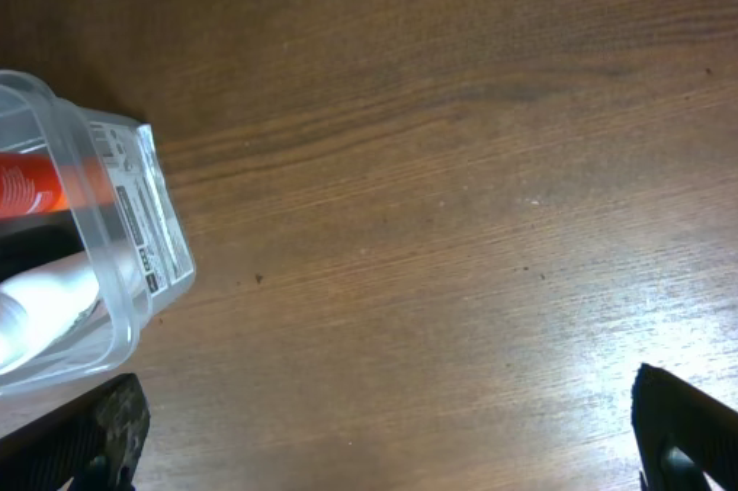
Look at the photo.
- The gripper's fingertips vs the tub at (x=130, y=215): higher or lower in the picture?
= lower
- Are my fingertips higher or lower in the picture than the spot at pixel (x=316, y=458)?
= higher
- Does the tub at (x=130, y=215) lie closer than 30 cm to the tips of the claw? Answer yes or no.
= yes
